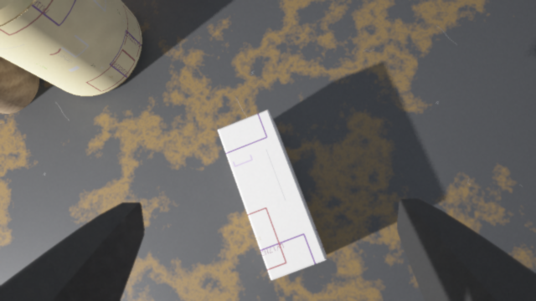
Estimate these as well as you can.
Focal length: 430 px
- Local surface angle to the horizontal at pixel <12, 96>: 85°
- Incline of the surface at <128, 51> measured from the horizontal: 90°
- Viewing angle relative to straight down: 13°
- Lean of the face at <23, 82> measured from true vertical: 5°
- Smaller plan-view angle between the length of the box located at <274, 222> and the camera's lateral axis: 70°
